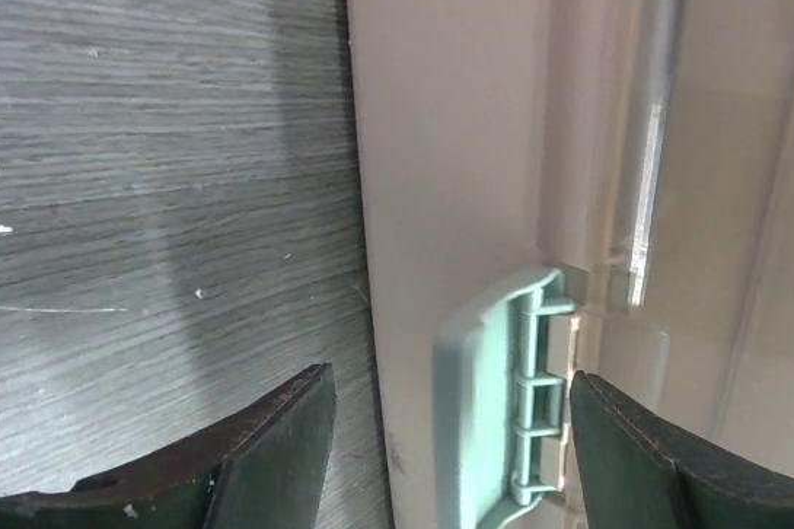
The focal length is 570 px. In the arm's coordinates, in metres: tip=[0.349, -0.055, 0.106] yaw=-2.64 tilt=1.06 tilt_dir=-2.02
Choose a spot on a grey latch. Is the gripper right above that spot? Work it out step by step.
Grey latch: at (497, 414)
Spot straight below the gripper: (240, 308)
Error right in the image ≈ 0.027 m
Error up in the image ≈ -0.024 m
Image right, in the arm's axes = (cos(yaw), sin(yaw)) = (cos(-2.64), sin(-2.64)) = (-0.877, -0.481)
Image up, in the arm's axes = (-sin(yaw), cos(yaw)) = (0.481, -0.877)
Move = error right * image right + error up * image up = 0.027 * (-0.877, -0.481) + (-0.024) * (0.481, -0.877) = (-0.035, 0.008) m
Target = tip + move = (0.349, -0.055) + (-0.035, 0.008) = (0.314, -0.047) m
Length of the move = sqrt((-0.035)^2 + 0.008^2) = 0.036 m
Lined up (within 0.02 m)? 0.036 >= 0.02, so no
